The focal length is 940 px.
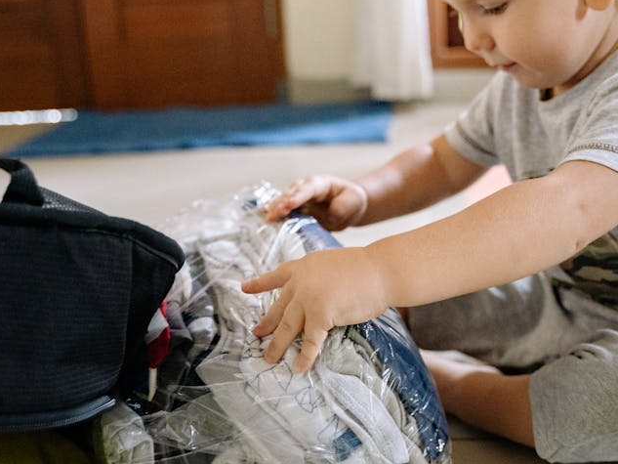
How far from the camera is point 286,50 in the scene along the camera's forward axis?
8.83 feet

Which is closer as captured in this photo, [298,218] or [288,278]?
[288,278]

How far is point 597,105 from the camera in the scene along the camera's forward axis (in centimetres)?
72

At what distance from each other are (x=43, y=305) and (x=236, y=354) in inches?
5.3

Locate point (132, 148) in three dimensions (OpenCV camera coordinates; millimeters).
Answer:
(-390, -185, 2120)

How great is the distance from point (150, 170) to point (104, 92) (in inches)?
36.6

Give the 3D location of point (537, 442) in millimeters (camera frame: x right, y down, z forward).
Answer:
(180, 165, 731)

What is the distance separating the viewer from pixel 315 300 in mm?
606

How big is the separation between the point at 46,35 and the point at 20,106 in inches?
8.7

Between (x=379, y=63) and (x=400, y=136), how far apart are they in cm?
39

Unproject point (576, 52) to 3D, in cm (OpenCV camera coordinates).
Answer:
(22, -15, 76)

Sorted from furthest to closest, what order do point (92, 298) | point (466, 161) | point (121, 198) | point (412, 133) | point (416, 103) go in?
1. point (416, 103)
2. point (412, 133)
3. point (121, 198)
4. point (466, 161)
5. point (92, 298)

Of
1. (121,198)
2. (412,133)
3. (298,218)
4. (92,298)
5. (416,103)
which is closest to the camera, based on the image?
(92,298)

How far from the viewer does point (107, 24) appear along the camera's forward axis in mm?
2702

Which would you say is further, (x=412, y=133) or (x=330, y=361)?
(x=412, y=133)

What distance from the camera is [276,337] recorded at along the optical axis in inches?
24.3

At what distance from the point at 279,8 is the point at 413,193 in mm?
1801

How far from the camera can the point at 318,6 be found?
2.65 metres

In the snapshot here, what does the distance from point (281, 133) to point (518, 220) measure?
1.60 m

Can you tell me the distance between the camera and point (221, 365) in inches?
25.1

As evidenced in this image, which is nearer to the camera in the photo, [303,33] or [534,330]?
[534,330]

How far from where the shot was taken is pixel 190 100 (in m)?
2.75

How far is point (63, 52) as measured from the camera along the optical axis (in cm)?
274
